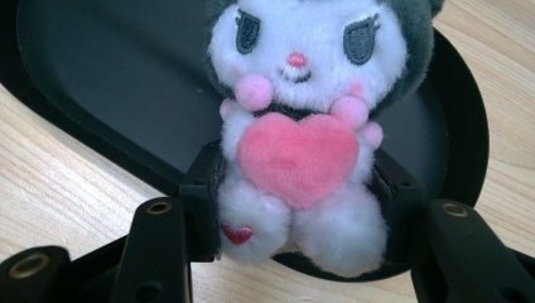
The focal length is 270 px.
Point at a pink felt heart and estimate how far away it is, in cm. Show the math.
Location: (303, 133)
Edges: (252, 124), (345, 181)
Apparent size = sqrt((345 - 252)^2 + (181 - 124)^2) = 109 px
Real size: about 2.6 cm
Distance from the camera = focal length * real size / apparent size = 270 * 2.6 / 109 = 6.4 cm
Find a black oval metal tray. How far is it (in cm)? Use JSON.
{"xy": [95, 76], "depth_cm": 16.7}
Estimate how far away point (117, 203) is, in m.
0.163
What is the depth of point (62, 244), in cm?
15.9
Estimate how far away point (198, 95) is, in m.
0.170
